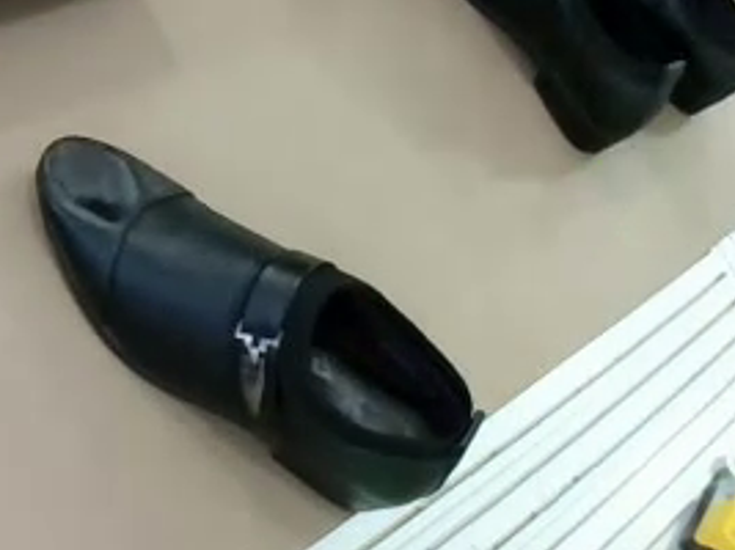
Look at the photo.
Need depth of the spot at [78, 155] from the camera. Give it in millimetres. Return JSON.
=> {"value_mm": 517}
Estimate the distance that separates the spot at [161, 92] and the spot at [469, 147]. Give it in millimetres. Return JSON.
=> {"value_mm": 230}
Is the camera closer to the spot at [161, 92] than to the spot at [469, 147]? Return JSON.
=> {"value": true}
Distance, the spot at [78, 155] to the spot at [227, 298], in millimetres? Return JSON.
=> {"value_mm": 118}
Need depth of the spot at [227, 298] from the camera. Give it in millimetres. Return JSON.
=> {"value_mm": 486}
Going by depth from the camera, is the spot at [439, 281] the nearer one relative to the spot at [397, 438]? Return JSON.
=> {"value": false}
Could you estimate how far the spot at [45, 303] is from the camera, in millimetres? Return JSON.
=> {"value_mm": 508}
